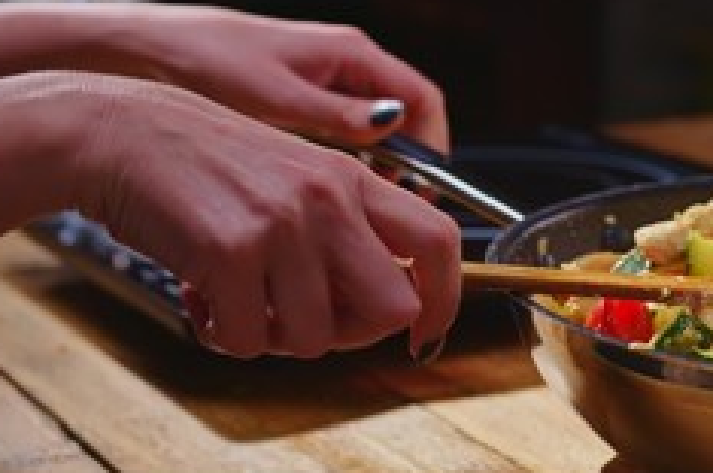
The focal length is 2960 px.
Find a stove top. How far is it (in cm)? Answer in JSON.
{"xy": [483, 168], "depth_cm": 181.8}
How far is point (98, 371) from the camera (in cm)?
157.0
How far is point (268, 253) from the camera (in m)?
1.192
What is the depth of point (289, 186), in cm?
120.3
